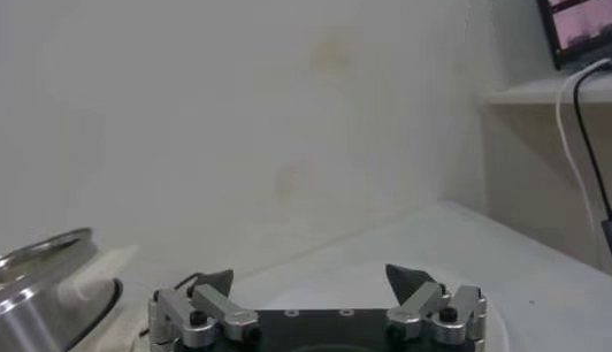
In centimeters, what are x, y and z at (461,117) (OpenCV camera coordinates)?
(28.5, -10.6, 70.8)

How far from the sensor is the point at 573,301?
0.368 meters

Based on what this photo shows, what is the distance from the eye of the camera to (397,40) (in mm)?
672

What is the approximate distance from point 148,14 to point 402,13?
0.424 meters

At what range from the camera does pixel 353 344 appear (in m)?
0.139

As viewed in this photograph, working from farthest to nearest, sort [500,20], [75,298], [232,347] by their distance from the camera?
[500,20]
[75,298]
[232,347]

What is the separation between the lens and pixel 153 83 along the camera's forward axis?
24.61 inches

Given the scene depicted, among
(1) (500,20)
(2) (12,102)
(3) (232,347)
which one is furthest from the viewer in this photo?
(1) (500,20)

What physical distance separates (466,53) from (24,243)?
0.851 m

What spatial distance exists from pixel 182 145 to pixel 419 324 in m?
0.572

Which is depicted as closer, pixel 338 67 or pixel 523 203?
pixel 338 67

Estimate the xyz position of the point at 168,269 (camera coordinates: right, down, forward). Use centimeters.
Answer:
(-25.0, 17.0, 67.3)

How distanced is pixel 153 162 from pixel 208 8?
27.2 centimetres

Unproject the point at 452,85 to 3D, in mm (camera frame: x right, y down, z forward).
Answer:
(264, -162, 697)

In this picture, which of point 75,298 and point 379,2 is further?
point 379,2

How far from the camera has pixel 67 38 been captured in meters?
0.600

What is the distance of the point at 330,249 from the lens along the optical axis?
2.215 feet

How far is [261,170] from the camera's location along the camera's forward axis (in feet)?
2.195

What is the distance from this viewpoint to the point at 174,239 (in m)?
0.666

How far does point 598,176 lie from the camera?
47.9cm

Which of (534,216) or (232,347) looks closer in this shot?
(232,347)

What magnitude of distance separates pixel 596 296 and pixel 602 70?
0.321 meters

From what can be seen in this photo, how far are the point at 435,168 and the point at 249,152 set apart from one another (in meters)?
0.345
